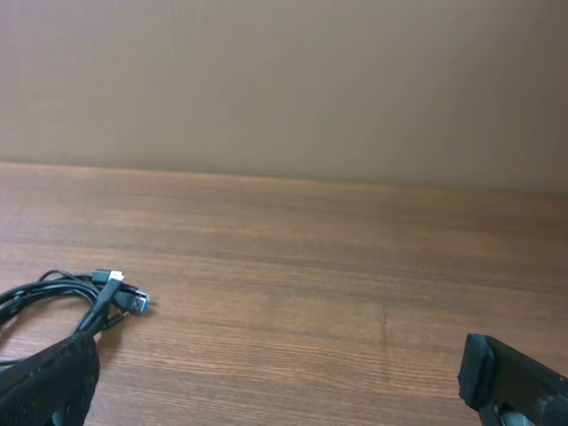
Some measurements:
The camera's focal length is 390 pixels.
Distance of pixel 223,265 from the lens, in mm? 426 mm
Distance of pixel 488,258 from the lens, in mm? 450 mm
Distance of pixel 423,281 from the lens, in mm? 409 mm
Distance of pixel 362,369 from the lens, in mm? 309 mm
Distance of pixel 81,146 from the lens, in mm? 652 mm
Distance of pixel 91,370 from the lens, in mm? 92 mm
